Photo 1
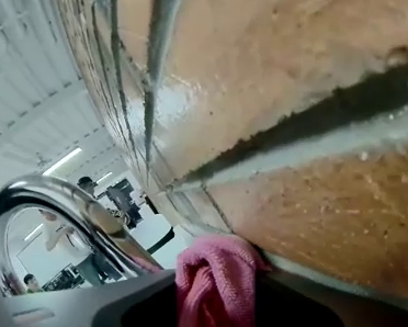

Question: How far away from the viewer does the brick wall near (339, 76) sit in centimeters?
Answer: 2.6 cm

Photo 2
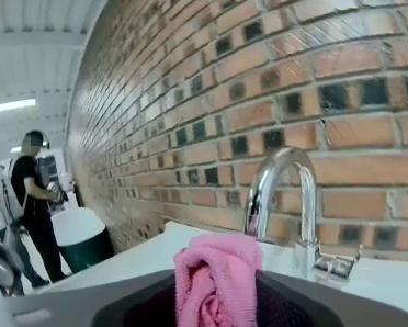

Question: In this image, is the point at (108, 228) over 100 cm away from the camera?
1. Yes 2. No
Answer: 1

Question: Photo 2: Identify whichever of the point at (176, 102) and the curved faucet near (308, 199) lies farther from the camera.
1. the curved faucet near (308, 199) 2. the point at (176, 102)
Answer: 2

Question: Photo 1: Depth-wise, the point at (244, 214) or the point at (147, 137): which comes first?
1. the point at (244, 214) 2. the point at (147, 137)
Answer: 1

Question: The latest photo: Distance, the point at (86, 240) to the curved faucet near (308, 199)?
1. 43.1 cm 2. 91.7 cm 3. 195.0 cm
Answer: 3

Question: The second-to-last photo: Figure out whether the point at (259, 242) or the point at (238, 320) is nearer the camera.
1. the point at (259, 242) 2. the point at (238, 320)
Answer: 2

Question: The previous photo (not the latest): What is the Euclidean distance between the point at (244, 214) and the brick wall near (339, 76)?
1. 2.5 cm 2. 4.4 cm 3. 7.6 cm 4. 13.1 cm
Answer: 3

